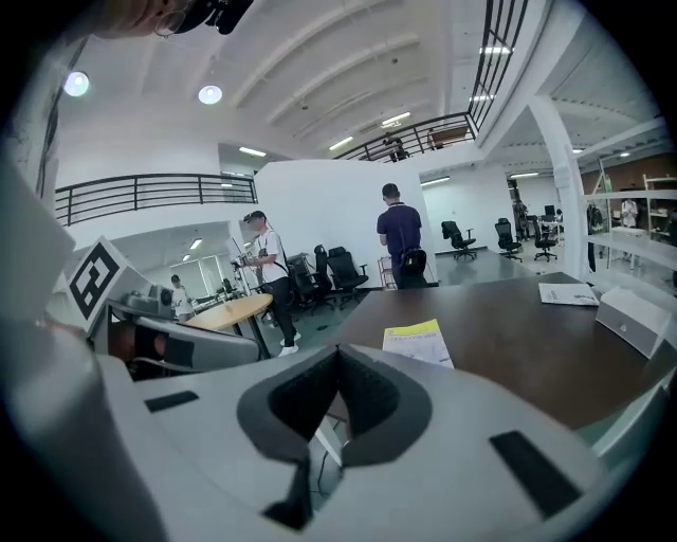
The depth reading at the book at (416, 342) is 0.5 m.
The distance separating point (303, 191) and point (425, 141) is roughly 3.7 m.
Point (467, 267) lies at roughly 3.2 m from the camera.
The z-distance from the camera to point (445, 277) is 3.0 m.
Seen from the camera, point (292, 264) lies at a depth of 3.2 m.
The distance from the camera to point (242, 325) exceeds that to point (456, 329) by 2.6 m.
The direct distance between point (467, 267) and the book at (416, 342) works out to 3.9 m.
